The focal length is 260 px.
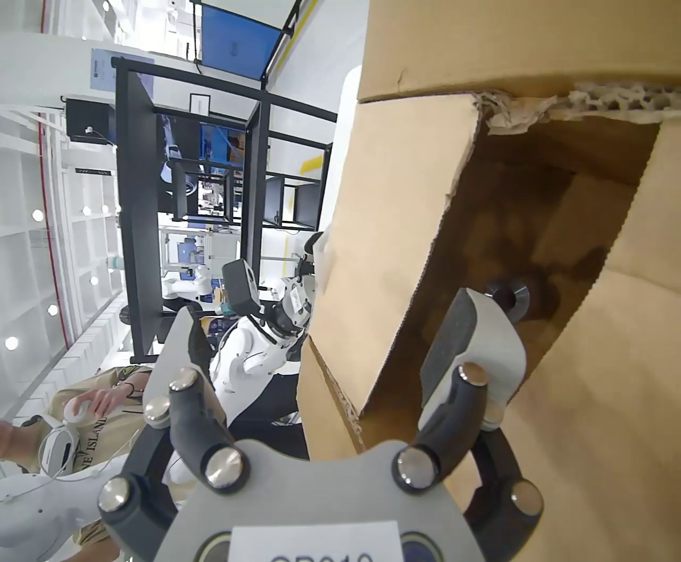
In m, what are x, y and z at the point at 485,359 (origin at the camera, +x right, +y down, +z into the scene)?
(0.046, 0.022, 0.076)

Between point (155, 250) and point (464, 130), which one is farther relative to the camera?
point (155, 250)

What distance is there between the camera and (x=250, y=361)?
424 mm

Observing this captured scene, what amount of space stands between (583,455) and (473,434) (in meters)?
0.065

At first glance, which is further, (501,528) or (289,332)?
(289,332)

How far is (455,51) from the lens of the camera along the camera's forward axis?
0.102 m

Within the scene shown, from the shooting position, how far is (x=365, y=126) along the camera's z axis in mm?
172

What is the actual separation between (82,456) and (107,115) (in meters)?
3.990

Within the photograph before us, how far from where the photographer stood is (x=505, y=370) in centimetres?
7.6

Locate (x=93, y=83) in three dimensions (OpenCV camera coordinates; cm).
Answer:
(-288.8, -248.8, 275.9)

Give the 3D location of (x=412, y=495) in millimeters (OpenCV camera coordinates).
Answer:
(17, 44, 54)

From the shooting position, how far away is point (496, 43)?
86 millimetres

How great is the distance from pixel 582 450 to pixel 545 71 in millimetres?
133

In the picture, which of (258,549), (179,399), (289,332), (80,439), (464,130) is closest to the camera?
(258,549)

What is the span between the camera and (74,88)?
8.855 ft

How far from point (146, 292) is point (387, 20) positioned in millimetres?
884

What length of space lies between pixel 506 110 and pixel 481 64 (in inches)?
0.81

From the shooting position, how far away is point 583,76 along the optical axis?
0.066 meters

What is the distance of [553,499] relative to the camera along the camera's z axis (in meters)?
0.094

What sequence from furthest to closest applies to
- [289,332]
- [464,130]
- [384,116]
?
[289,332] > [384,116] > [464,130]

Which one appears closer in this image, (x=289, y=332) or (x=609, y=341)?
(x=609, y=341)

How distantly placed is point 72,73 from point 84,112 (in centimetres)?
47.0

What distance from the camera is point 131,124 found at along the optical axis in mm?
586
